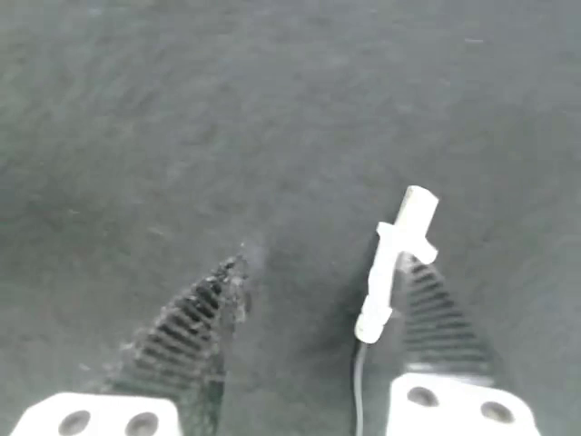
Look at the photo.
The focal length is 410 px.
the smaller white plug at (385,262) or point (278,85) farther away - The smaller white plug at (385,262)
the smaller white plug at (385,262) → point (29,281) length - 11 cm
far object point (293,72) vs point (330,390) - Point (330,390)
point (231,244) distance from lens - 13 cm
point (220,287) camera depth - 11 cm
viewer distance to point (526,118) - 13 cm
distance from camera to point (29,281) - 13 cm
